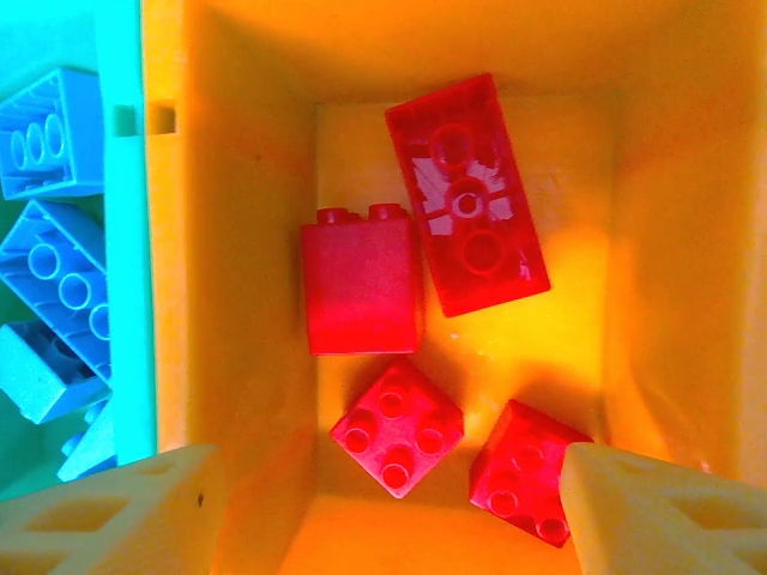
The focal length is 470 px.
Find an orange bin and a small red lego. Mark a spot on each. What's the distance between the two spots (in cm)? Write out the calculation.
Orange bin: pixel (632, 98), depth ≈ 13.1 cm
Small red lego: pixel (403, 425), depth ≈ 14.8 cm
Gap in the image plane ≈ 11.6 cm
Depth gap = 14.8 - 13.1 = 1.7 cm
Total distance = √(gap in the image plane² + depth gap²) = √(11.6² + 1.7²) = 11.7 cm
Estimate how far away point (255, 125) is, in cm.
11.9
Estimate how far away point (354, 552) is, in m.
0.150
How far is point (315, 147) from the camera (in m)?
0.163
